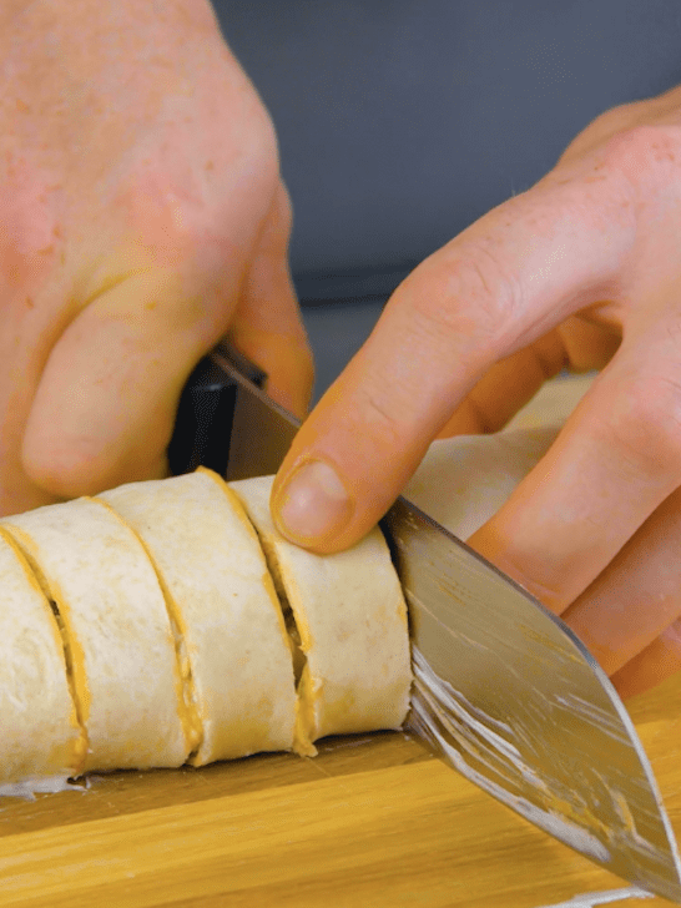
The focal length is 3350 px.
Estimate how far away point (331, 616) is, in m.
0.60
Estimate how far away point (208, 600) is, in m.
0.59
